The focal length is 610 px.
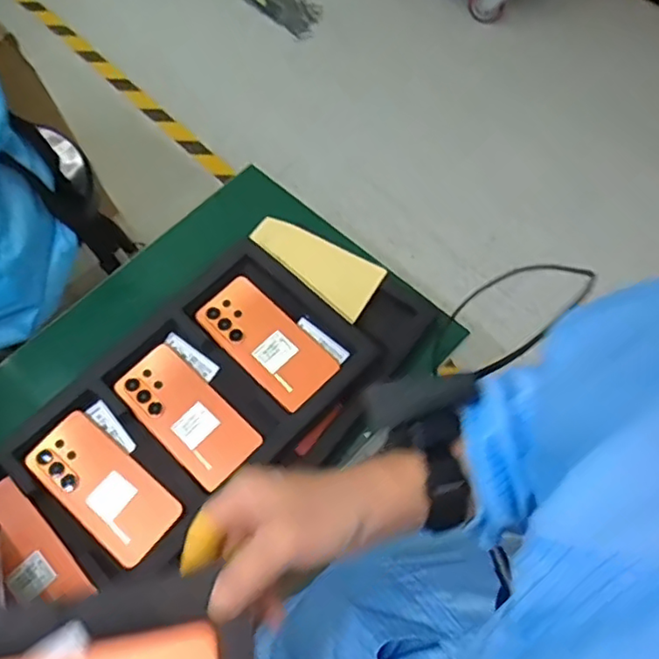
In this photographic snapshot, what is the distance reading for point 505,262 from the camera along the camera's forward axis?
1.371 m

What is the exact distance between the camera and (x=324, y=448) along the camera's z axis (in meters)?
0.670

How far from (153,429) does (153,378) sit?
0.059 m

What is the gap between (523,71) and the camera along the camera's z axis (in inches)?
71.39

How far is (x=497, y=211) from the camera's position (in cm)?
148.6

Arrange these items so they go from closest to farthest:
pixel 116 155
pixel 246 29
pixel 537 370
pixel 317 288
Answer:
pixel 537 370, pixel 317 288, pixel 116 155, pixel 246 29

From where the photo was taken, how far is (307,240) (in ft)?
2.529

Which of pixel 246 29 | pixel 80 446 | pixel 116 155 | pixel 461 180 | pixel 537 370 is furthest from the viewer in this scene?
pixel 246 29

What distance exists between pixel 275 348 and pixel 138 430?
0.173 meters

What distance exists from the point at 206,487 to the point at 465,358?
0.786 metres

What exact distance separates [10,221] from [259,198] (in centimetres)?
32.3

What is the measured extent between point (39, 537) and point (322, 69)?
1450mm

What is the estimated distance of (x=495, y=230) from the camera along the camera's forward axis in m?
1.433

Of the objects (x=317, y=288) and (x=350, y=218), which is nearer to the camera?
(x=317, y=288)

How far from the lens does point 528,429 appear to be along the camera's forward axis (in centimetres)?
35.3

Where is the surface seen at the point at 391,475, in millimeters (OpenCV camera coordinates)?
(37, 86, 363)

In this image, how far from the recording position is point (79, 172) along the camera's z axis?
0.955 metres

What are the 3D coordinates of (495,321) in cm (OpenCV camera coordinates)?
(36.1, -1.8, 132.3)

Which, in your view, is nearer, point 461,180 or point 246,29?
point 461,180

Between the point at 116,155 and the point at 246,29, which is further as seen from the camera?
the point at 246,29

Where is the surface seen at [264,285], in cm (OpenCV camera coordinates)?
(-7.7, -5.2, 72.1)

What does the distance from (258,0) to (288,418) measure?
5.254 ft

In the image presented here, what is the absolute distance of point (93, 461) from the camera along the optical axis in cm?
64.5
